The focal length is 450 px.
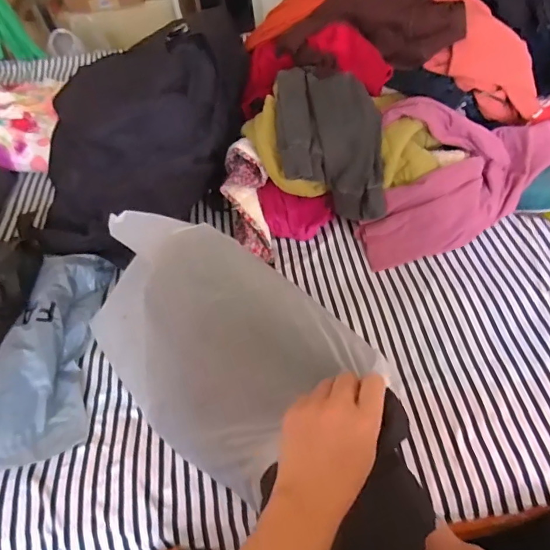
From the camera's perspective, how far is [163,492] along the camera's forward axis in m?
0.631

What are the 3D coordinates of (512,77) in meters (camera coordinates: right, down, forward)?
(0.511, -0.425, 0.960)

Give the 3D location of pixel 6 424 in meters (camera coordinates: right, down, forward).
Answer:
(-0.403, 0.224, 0.670)

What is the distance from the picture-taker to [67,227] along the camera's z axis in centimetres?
88.4

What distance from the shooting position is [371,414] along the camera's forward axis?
0.397 m

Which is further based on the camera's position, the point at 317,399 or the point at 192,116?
the point at 192,116

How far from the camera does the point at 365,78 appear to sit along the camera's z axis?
952 millimetres

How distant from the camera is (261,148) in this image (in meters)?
0.881

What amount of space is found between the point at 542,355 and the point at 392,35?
2.238 ft

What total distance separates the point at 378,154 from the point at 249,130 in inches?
10.47

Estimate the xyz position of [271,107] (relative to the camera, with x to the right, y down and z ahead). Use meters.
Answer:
(-0.007, -0.330, 0.879)

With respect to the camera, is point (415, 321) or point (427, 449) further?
point (415, 321)

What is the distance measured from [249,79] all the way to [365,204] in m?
0.421

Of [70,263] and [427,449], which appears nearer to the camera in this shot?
[427,449]

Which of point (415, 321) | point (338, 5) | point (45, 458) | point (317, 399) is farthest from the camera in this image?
point (338, 5)

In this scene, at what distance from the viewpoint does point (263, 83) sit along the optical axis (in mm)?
1023

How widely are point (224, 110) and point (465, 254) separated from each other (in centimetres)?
54.6

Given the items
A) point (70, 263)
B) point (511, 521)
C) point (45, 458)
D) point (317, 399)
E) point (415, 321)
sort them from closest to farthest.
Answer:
point (317, 399)
point (511, 521)
point (45, 458)
point (415, 321)
point (70, 263)

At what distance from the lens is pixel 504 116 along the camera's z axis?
3.318 feet

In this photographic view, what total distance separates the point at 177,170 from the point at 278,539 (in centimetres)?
69.3

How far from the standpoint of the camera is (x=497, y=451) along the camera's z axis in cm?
62.2

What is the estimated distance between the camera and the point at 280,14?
3.400 ft

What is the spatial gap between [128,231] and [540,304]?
69.7 cm
